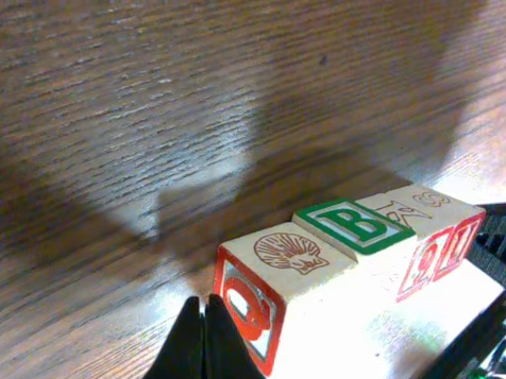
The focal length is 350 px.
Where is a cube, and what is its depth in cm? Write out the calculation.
Position in the image: (277, 264)
Opposite edges: (217, 256), (303, 313)
Span in pixels = sqrt((303 - 217)^2 + (313 - 256)^2) = 103 px
Real span ≈ 3.0 cm
Distance = focal length * real span / span in pixels = 350 * 3.0 / 103 = 10.2 cm
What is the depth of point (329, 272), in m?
0.098
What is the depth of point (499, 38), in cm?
15.9
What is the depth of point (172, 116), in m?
0.082
